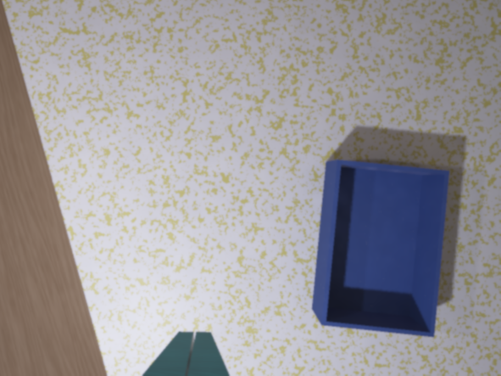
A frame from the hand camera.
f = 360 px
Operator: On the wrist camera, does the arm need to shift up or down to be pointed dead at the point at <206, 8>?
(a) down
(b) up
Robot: (b)
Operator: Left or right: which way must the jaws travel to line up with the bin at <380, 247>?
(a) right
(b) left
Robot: (a)
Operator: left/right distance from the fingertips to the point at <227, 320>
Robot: 0.7 inches right.
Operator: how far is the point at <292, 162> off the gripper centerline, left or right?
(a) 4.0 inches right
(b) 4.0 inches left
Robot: (a)
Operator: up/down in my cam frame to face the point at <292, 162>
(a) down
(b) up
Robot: (b)
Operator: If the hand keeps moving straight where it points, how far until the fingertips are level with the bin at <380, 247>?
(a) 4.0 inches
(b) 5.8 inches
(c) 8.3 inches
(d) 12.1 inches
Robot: (d)
